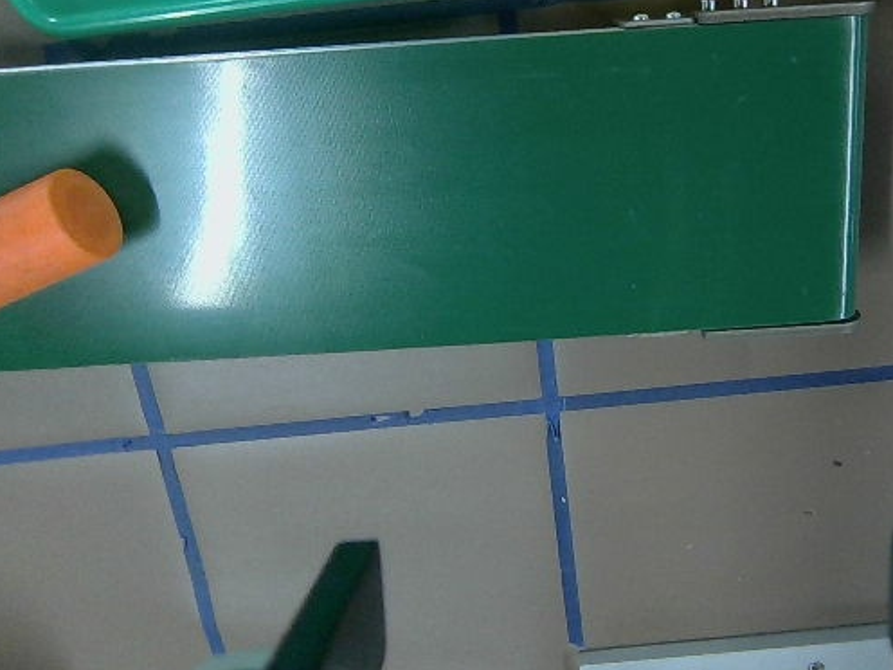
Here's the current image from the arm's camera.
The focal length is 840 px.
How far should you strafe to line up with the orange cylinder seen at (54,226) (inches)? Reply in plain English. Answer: In the left-right direction, the orange cylinder seen at (54,226) is displaced from the claw by 9.7 inches to the left.
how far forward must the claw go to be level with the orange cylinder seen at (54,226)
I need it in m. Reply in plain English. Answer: For the fingertips to be even with the orange cylinder seen at (54,226), the arm must advance 0.223 meters.
